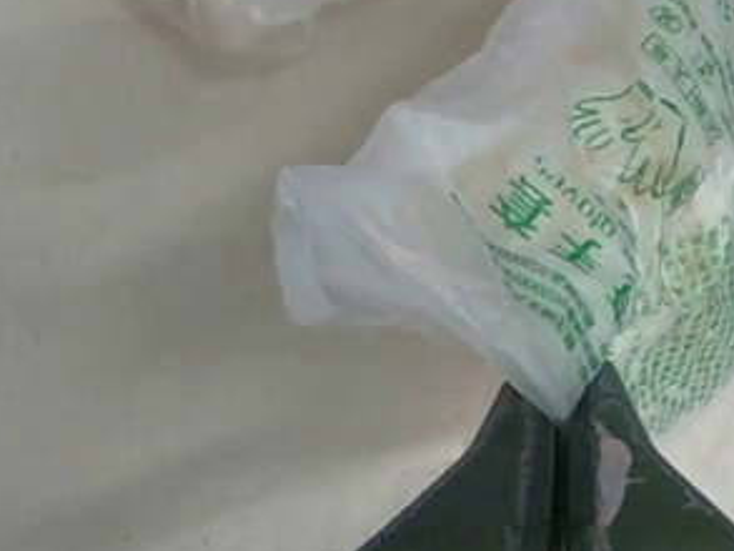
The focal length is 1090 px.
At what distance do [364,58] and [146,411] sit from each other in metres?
0.070

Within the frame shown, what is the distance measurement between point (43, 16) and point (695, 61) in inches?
4.03

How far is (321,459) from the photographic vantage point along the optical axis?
195 millimetres

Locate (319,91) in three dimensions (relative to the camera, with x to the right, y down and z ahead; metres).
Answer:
(-0.007, -0.032, 0.191)

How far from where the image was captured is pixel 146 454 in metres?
0.189

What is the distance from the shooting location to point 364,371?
19.6 centimetres

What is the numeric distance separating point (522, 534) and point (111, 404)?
114 mm

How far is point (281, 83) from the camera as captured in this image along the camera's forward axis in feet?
0.623

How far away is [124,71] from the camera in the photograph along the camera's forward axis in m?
0.184

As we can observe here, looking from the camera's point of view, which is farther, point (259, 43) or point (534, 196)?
point (259, 43)

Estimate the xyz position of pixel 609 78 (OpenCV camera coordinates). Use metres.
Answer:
(0.032, -0.026, 0.137)

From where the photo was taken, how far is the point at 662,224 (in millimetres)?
138

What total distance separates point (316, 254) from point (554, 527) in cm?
5.1

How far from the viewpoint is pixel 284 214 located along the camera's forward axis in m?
0.133

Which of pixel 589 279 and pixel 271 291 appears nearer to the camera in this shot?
pixel 589 279

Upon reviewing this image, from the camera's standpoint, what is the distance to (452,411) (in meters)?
0.201

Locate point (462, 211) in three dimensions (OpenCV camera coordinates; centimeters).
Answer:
(1.2, -0.8, 12.7)

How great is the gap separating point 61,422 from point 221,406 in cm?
2.5

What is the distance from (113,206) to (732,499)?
133mm

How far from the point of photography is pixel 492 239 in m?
0.127
